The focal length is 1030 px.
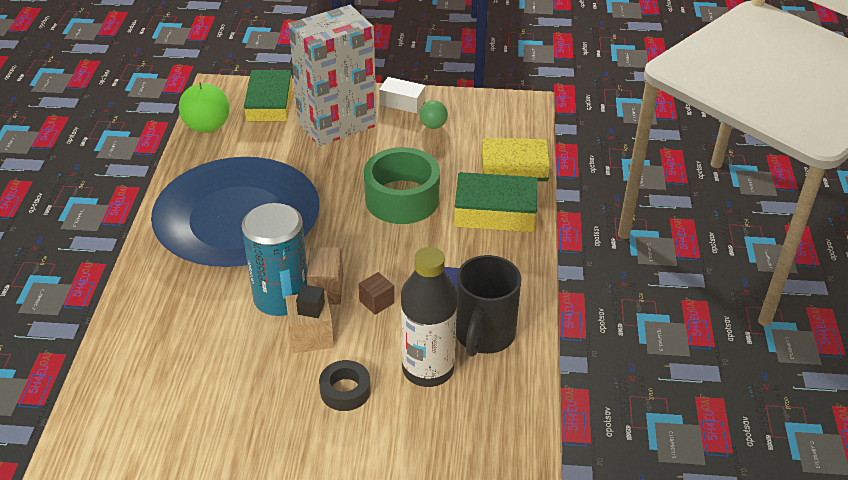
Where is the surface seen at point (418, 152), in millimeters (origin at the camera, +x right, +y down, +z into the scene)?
(-7, -113, 1328)

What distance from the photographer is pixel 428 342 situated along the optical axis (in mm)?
1057

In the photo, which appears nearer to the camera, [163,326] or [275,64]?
[163,326]

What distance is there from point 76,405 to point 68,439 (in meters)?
0.04

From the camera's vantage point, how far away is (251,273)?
1.15 meters

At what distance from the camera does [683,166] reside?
8.517 feet

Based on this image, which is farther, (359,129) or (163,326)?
(359,129)

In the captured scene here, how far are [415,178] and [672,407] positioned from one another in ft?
3.10

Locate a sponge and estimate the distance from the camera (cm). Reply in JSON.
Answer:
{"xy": [516, 157], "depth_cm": 135.1}

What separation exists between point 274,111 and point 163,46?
168.5cm

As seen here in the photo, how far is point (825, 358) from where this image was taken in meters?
2.13

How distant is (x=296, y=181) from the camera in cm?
133.5

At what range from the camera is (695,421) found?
2.01 meters

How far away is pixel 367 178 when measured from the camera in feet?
4.23

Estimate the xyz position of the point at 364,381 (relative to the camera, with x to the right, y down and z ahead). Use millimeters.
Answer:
(-63, 150, 1088)

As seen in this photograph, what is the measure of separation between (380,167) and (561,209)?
1.21m

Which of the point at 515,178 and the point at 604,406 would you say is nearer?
the point at 515,178

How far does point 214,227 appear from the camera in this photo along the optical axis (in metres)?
1.28
